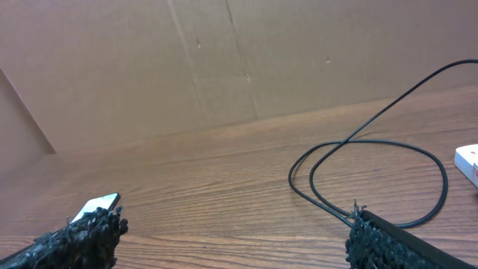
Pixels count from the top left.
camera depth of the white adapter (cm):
29.7
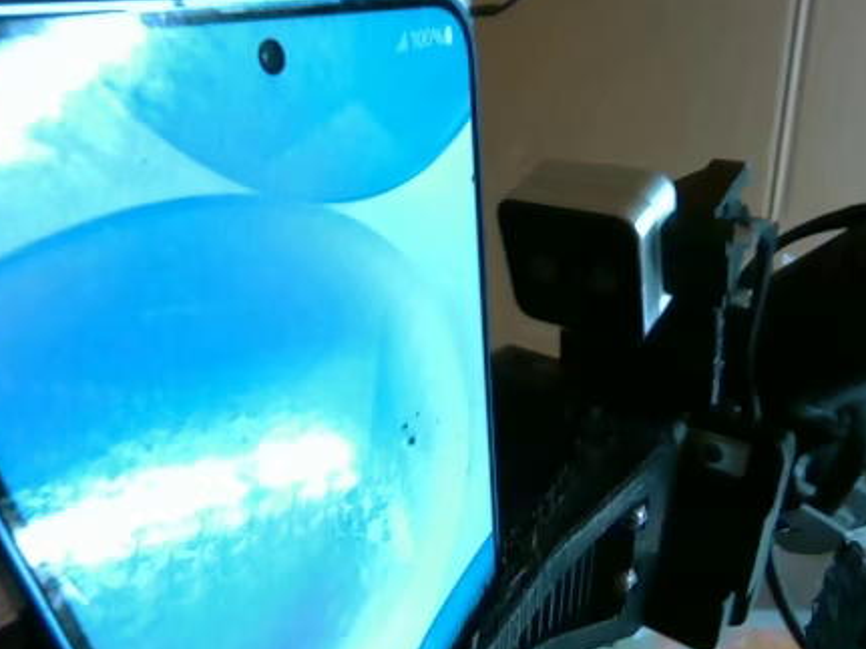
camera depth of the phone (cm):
6.4
